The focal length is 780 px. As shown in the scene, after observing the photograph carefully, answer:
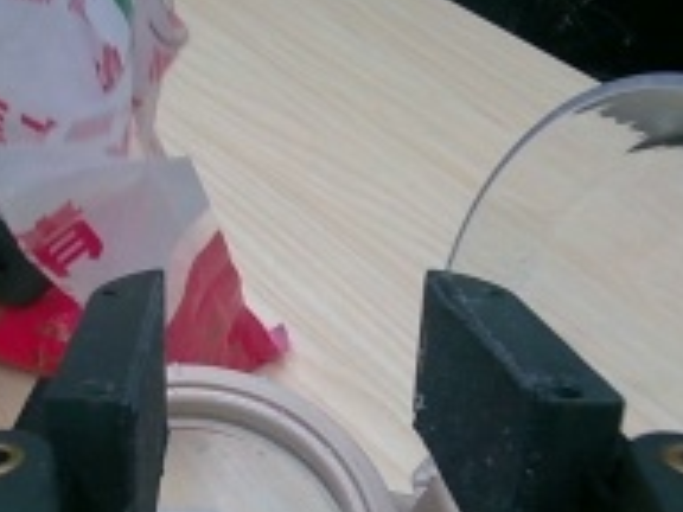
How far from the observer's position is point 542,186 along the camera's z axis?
0.476 ft

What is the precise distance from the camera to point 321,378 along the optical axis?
0.294 meters

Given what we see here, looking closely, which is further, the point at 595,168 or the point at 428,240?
the point at 428,240

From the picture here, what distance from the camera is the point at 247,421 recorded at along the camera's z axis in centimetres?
16.3

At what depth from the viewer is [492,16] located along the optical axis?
162.2 cm

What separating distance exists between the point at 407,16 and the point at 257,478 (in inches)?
18.25

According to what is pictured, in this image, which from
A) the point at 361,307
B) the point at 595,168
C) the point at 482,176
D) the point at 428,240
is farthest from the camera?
the point at 482,176

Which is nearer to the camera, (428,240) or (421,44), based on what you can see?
(428,240)

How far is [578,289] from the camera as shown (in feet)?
0.508

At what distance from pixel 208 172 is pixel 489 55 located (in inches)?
9.92

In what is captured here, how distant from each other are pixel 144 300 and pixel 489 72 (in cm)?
46.9

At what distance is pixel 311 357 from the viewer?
301 millimetres

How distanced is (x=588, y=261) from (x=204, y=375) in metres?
0.080

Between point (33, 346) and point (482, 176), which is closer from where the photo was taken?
point (33, 346)

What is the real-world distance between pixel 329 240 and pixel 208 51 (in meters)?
0.177

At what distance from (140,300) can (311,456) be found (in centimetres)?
7.9

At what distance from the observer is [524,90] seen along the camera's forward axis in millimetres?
516

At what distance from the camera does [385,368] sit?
307mm

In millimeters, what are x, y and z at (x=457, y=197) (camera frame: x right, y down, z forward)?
(57, -29, 407)

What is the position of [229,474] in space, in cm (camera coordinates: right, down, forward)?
(-2.5, 4.8, 16.8)

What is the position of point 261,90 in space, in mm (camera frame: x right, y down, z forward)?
(-47, -95, 447)

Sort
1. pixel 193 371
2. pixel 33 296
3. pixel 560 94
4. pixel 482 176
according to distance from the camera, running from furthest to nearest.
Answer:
pixel 560 94 → pixel 482 176 → pixel 33 296 → pixel 193 371

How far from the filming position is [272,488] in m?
0.165
